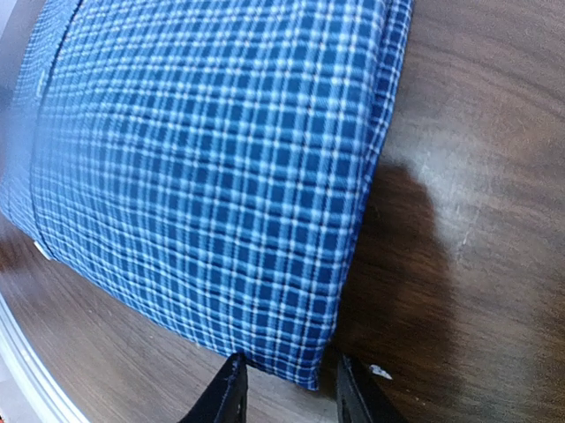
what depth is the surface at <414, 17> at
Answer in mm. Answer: About 85 millimeters.
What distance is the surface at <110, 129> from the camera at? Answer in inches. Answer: It's roughly 3.7 inches from the lens.
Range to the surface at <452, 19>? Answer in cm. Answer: Depth: 8.0 centimeters.
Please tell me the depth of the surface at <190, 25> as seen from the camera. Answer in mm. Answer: About 88 millimeters from the camera.
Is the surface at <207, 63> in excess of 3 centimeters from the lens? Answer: yes
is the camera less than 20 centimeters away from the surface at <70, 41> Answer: yes
